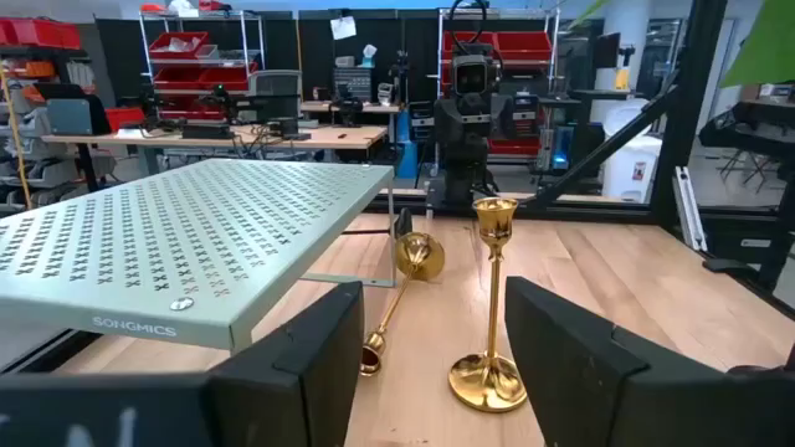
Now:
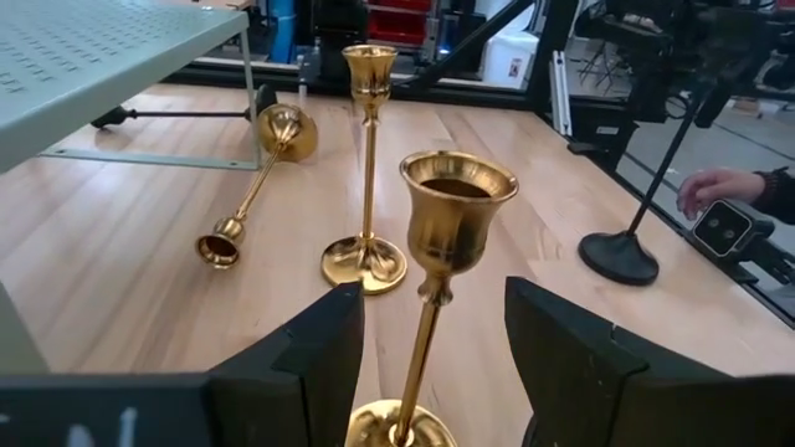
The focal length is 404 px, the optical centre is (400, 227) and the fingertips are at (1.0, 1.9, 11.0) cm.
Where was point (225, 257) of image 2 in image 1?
[369, 366]
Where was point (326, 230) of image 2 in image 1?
[453, 346]
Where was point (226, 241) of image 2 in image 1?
[371, 352]
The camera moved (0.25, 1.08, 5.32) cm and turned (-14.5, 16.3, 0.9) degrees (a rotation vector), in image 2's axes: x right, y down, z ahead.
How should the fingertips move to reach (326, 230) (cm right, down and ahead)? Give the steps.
Same point in image 1: (453, 346)
Lens distortion: small, but there's too little parallax to triangulate reliably
Depth ≈ 35.5 cm
Right of the camera = (x - centre x) * depth / focal length = (326 - 400) * 35.5 / 404 = -6.5 cm
Down from the camera = (y - centre y) * depth / focal length = (230 - 227) * 35.5 / 404 = 0.3 cm
From the fingertips = (right, down, depth) - fingertips = (-6.5, 0.3, 35.5) - (1.0, 1.9, 11.0) = (-7.5, -1.6, 24.5) cm
Between the fingers? no
